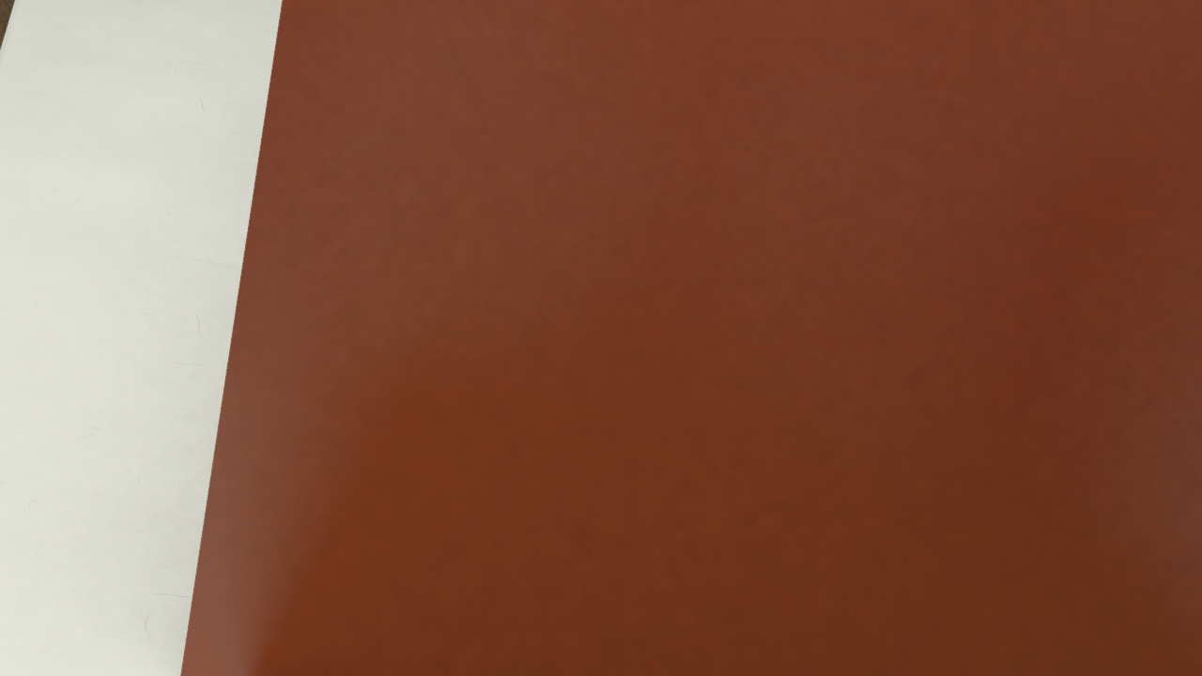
The range from the camera to pixel <473, 70> is 36cm.
The range from the camera to pixel <137, 222> is 63cm.
The range from the camera to pixel <904, 597> is 41cm.
The range from the camera to pixel <264, 47> is 81cm.
The range from the camera to pixel <719, 138> is 37cm.
The range from the camera to pixel <216, 250> is 62cm.
Measured from the camera, pixel <674, 444> is 40cm away.
A string stretched from pixel <216, 250> to pixel <264, 47> would measure 21cm.
